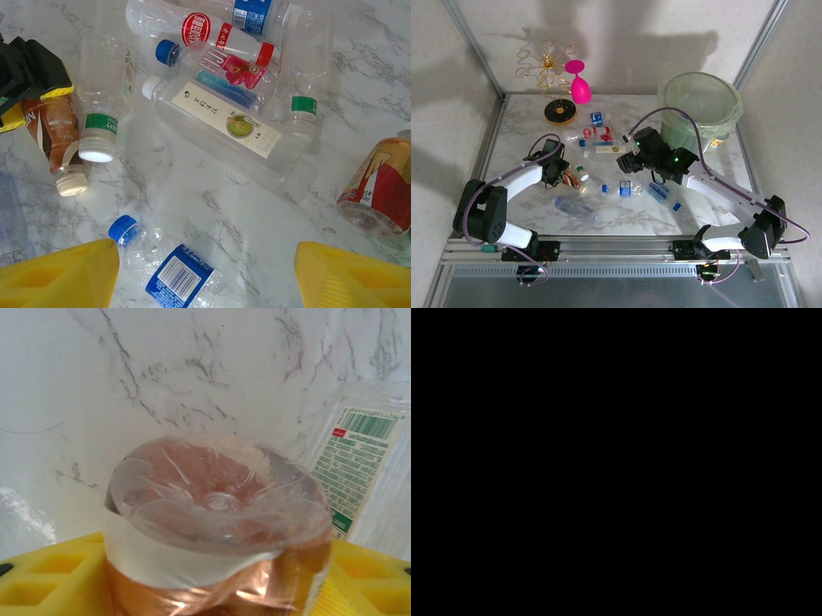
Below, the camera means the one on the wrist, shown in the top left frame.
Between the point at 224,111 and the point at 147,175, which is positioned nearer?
the point at 224,111

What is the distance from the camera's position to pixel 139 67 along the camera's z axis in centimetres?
37.2

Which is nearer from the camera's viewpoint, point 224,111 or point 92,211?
point 224,111

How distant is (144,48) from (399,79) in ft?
1.20

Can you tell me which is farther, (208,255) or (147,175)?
(147,175)

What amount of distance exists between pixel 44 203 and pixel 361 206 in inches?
14.15

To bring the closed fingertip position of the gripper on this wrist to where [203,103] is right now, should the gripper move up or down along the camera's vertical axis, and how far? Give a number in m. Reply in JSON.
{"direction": "up", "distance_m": 0.094}

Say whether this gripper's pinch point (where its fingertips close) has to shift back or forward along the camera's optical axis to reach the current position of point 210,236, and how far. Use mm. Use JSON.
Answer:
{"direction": "forward", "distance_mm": 197}

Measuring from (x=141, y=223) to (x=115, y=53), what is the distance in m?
0.22

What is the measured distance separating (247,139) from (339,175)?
133mm

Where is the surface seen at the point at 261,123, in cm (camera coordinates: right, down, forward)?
(6.0, -3.6, 27.1)

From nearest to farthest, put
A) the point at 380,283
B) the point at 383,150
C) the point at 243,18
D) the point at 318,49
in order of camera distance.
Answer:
1. the point at 380,283
2. the point at 383,150
3. the point at 318,49
4. the point at 243,18

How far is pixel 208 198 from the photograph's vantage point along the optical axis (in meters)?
0.30

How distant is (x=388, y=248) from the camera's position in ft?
0.91

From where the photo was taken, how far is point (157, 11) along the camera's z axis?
0.33 meters

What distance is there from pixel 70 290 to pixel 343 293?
69 mm

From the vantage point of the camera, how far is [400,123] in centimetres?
32.3

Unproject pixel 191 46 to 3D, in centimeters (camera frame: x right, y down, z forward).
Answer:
(-1.8, -14.2, 32.6)

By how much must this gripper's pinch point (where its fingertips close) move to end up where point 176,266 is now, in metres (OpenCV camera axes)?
(-0.027, 0.066, 0.138)

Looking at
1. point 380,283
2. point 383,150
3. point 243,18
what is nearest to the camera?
point 380,283

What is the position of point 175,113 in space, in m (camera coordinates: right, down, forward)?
(-0.034, -0.048, 0.286)

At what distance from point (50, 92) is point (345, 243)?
35.9cm

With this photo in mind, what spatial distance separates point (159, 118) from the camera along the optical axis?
0.34 m

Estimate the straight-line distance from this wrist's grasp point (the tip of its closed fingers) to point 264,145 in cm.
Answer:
18.5

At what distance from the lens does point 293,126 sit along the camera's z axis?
29.4 centimetres

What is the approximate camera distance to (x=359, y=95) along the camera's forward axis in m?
0.34

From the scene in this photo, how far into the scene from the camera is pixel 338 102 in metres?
0.34
